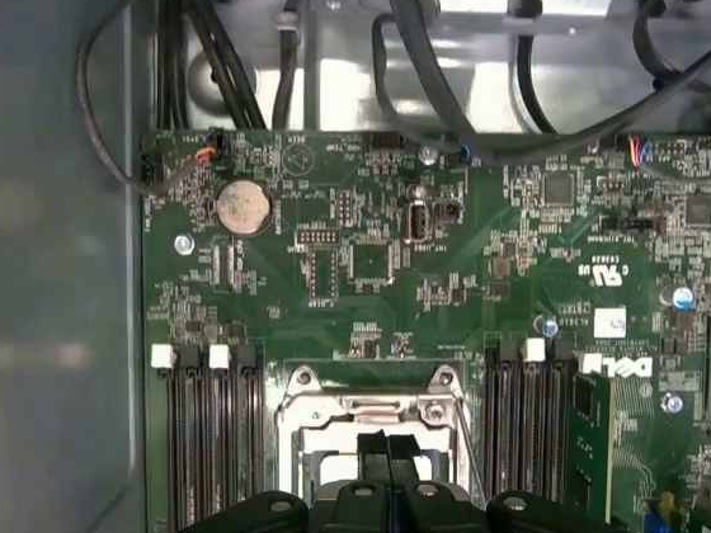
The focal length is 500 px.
point <18, 127> distance to camera: 13 cm
the green board near <373, 269> camera depth: 20 cm
nearer of point <321, 320> and point <71, 339>: point <71, 339>
point <396, 37> depth (from camera): 21 cm
depth of point <366, 9>: 21 cm
camera depth of point <448, 190>: 20 cm
depth to point <458, 41>: 21 cm
est. distance the green board near <373, 269> to point <71, 339>: 11 cm
